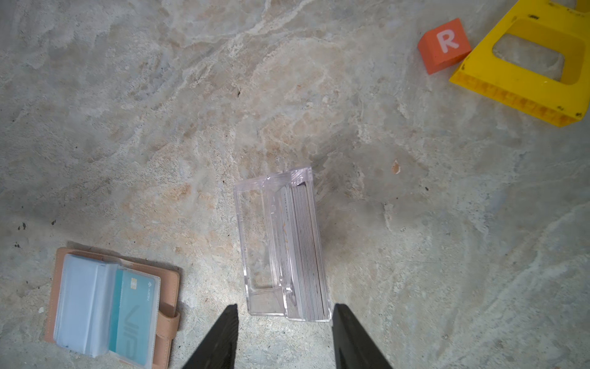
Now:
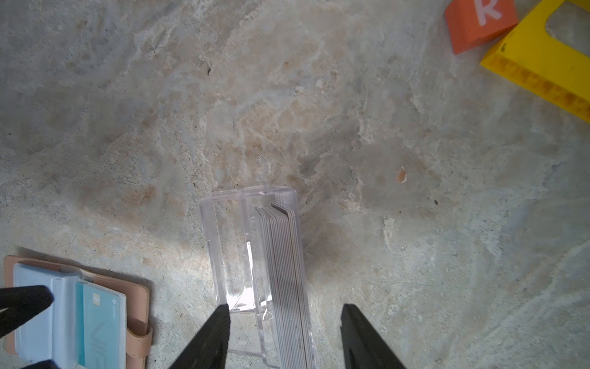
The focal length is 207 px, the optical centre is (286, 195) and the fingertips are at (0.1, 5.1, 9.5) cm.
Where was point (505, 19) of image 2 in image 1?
[462, 48]
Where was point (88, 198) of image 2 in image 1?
[133, 197]
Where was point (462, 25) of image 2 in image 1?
[431, 53]
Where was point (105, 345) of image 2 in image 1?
[137, 328]
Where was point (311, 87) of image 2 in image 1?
[318, 102]
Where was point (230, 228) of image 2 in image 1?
[252, 217]
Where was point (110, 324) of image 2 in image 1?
[144, 307]
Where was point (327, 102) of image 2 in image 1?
[332, 113]
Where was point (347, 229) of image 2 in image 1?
[352, 214]
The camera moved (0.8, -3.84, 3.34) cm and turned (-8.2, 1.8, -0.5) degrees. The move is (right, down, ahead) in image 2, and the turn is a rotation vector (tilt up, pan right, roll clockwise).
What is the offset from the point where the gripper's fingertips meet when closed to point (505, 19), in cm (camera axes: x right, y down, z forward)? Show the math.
Same point in image 1: (462, 48)
Lens distortion: small
Without the rotation = (462, 48) rotated by (8.2, -1.8, 0.5) degrees = (473, 5)
Parallax in x = 473 - 505 = -32 px
Pixels from centre = 473 - 286 = 187 px
Depth = (focal length * move right - pixels from centre * move ahead) / parallax = (207 * 0.8 - 187 * 3.34) / (-32) = (165.6 - 624.58) / (-32) = -458.98 / (-32) = 14.3 cm
Right of the camera ≈ 15.1 cm
Down from the camera ≈ -11.3 cm
From the fingertips = (right, down, depth) - fingertips = (15.1, -11.3, 14.3) - (0.1, 5.1, 9.5) = (15.0, -16.4, 4.8) cm
Would the fingertips close on that exact spot? no
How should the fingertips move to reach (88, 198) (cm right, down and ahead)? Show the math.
Same point in image 1: (133, 197)
Lens distortion: small
Without the rotation = (133, 197) rotated by (8.2, -1.8, 0.5) degrees = (121, 165)
Parallax in x = 121 - 88 = 33 px
Pixels from centre = 121 - 286 = -165 px
Depth = (focal length * move right - pixels from centre * move ahead) / parallax = (207 * 0.8 - (-165) * 3.34) / 33 = (165.6 - (-551.1)) / 33 = 716.7 / 33 = 21.7 cm
Right of the camera = (x - centre x) * depth / focal length = (88 - 286) * 21.7 / 207 = -20.8 cm
Down from the camera = (y - centre y) * depth / focal length = (198 - 195) * 21.7 / 207 = 0.3 cm
From the fingertips = (right, down, depth) - fingertips = (-20.8, 0.3, 21.7) - (0.1, 5.1, 9.5) = (-20.9, -4.8, 12.2) cm
Would the fingertips close on that exact spot? no
